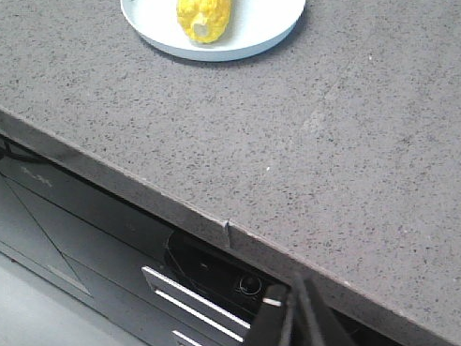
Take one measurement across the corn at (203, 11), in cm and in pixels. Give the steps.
Real span ≈ 4.8 cm
Edge pixels: (177, 11), (230, 11)
Span in the image = 230 - 177 = 53 px
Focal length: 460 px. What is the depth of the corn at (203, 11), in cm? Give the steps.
Distance from the camera = focal length * real span / span in the image = 460 * 4.8 / 53 = 41.7 cm
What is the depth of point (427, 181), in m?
0.37
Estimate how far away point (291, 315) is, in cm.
9.6
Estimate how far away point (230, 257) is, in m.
0.40
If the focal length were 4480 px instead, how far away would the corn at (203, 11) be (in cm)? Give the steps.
Distance from the camera = focal length * real span / span in the image = 4480 * 4.8 / 53 = 405.7 cm
